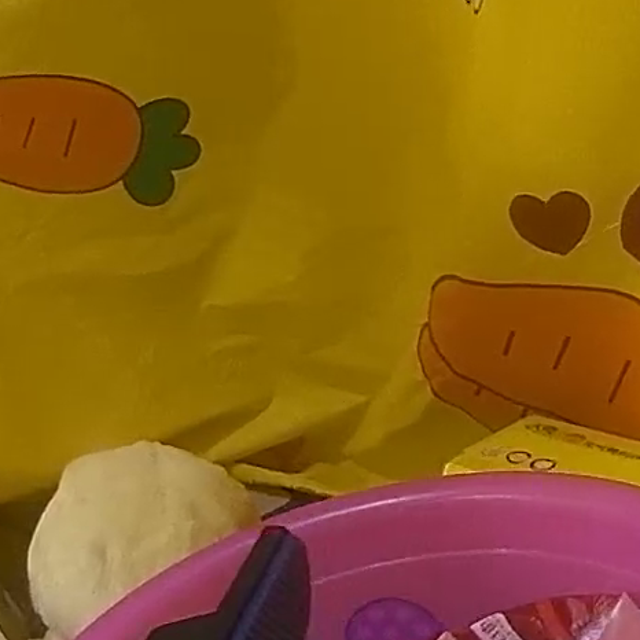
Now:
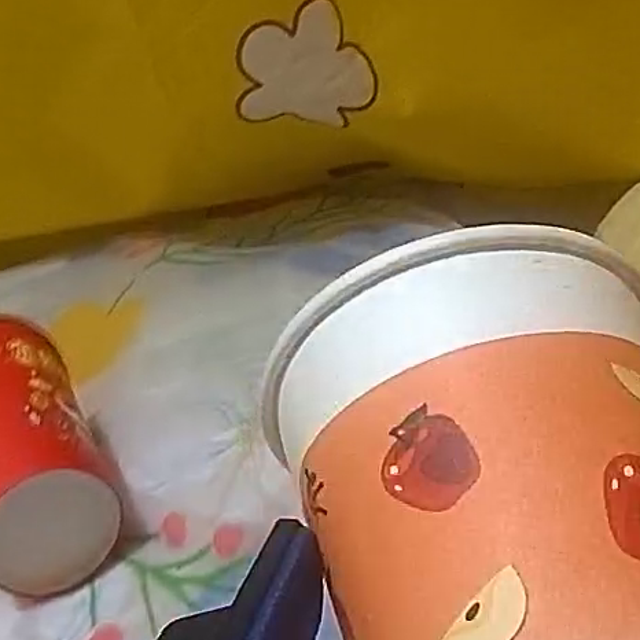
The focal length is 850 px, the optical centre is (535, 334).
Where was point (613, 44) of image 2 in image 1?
[31, 372]
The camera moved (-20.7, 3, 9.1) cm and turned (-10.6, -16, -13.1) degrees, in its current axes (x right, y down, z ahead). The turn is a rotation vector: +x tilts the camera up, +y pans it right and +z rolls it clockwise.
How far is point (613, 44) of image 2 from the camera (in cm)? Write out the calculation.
Same point in image 1: (31, 372)
Lens distortion: too large to triangulate
Depth by eye ~ 43.5 cm
